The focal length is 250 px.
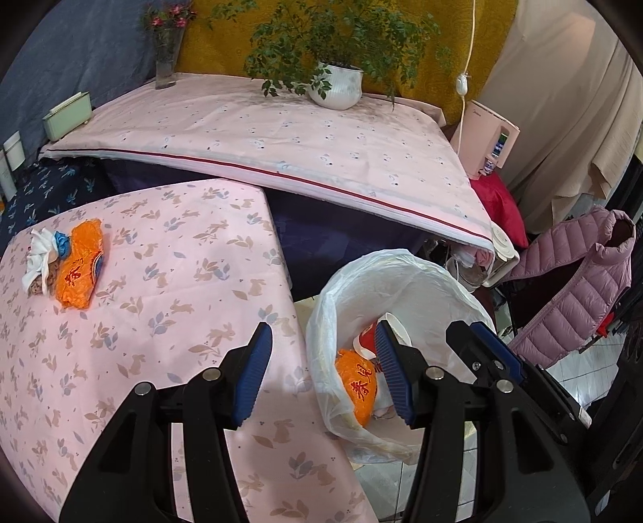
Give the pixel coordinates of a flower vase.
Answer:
(166, 66)

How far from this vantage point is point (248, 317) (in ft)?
0.812

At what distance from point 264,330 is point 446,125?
3.137ft

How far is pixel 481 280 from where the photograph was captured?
66.2 centimetres

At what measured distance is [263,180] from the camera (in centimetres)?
38.0

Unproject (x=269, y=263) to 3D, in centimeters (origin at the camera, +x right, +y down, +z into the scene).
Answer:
(-6.5, 0.3, 29.8)

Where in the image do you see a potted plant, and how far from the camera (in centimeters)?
(336,87), 55.6 centimeters

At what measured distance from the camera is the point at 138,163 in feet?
1.240

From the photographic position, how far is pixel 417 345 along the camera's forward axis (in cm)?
40.2

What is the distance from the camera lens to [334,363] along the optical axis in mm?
222

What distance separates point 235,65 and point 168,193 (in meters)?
0.852

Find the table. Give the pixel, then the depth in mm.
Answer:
[173,290], 249 mm

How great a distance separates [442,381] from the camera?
0.234ft

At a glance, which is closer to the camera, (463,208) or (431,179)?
(463,208)

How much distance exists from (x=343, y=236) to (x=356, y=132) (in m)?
0.278

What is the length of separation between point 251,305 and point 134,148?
0.433 metres

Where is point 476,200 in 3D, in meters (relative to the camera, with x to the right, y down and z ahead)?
(0.332, -0.132, 0.448)

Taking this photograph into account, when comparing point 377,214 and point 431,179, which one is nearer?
point 377,214

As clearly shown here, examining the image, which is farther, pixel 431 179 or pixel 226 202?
pixel 431 179

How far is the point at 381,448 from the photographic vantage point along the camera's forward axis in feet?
0.562
